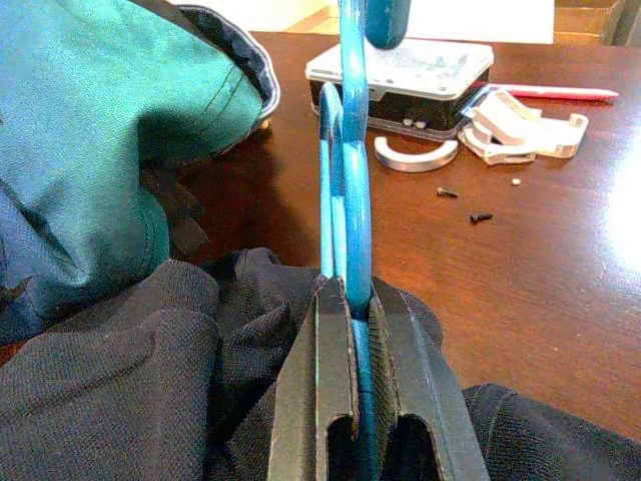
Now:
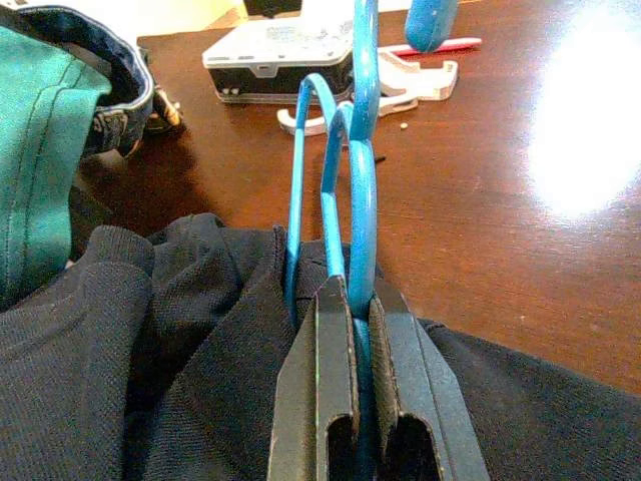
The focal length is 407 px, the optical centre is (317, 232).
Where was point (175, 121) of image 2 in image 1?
[264, 125]
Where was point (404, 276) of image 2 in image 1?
[504, 368]
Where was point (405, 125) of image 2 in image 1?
[517, 181]
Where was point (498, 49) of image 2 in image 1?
[637, 109]
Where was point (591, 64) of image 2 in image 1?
out of view
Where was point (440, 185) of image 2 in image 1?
[555, 263]
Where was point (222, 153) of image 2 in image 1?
[310, 172]
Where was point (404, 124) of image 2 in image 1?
[516, 180]
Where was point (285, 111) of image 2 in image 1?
[384, 139]
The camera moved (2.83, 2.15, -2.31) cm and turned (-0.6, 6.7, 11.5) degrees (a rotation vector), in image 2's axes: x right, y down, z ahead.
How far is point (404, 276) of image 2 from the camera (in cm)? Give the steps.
In image 1: (504, 368)
Lens distortion: small
Without the rotation = (504, 368) rotated by (0.6, -6.7, -11.5) degrees = (470, 324)
Parallax in x = 470 − 404 = 66 px
Pixels from centre = 470 − 317 = 153 px
Depth = (focal length × move right − pixels from centre × move ahead) ÷ parallax = (407 × 2.83 − 153 × (-2.31)) ÷ 66 = (1151.81 − (-353.43)) ÷ 66 = 1505.24 ÷ 66 = 22.8 cm
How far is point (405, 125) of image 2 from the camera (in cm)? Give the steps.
In image 1: (517, 181)
Lens distortion: small
Without the rotation = (517, 181) rotated by (0.6, -6.7, -11.5) degrees = (448, 147)
Parallax in x = 448 − 405 = 43 px
Pixels from centre = 448 − 317 = 131 px
Depth = (focal length × move right − pixels from centre × move ahead) ÷ parallax = (407 × 2.83 − 131 × (-2.31)) ÷ 43 = (1151.81 − (-302.61)) ÷ 43 = 1454.42 ÷ 43 = 33.8 cm
